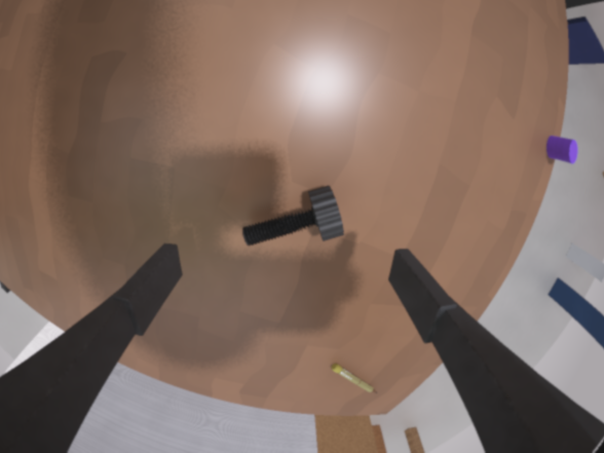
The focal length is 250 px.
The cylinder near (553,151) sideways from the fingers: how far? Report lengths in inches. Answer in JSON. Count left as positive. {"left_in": -9.4}
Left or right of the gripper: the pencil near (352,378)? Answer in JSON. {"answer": "right"}
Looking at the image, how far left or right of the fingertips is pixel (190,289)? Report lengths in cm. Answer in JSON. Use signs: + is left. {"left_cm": 7.1}
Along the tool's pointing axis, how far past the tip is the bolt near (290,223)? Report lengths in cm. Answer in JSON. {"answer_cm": 3.5}
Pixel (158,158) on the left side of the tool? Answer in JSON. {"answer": true}
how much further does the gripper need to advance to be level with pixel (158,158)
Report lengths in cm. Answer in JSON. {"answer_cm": 5.2}
